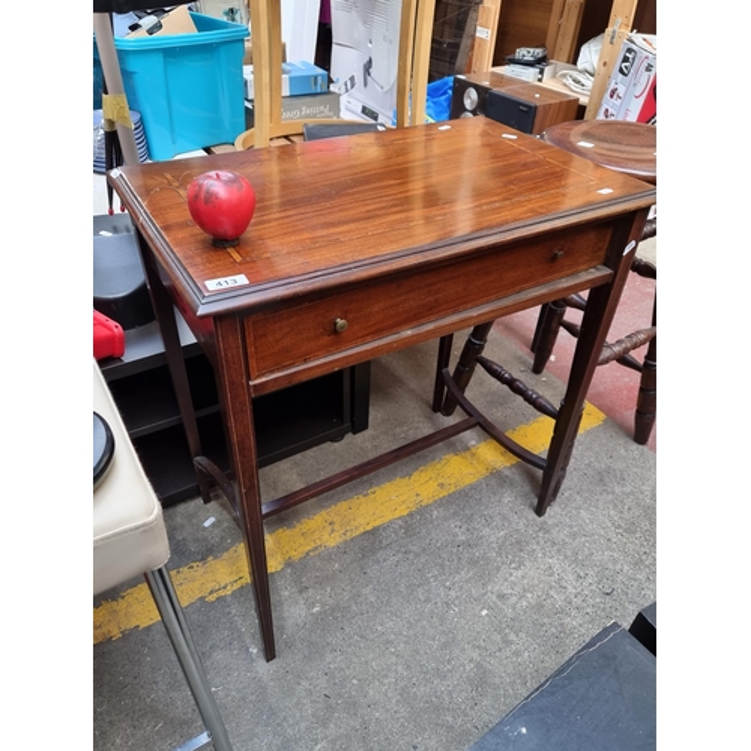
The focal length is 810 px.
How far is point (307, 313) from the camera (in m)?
0.987
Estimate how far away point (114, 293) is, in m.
1.279
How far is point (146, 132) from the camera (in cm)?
218.9
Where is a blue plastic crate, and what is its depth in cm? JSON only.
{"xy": [185, 86], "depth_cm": 217.6}
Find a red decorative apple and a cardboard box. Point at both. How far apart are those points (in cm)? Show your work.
Red decorative apple: pixel (221, 205), depth ≈ 94.8 cm
Cardboard box: pixel (302, 108), depth ≈ 222.8 cm
Gap in the image plane ≈ 53.1 cm
Depth gap = 222.8 - 94.8 = 128.0 cm
Total distance = sqrt(gap in the image plane^2 + depth gap^2) = sqrt(53.1^2 + 128.0^2) = 138.6 cm
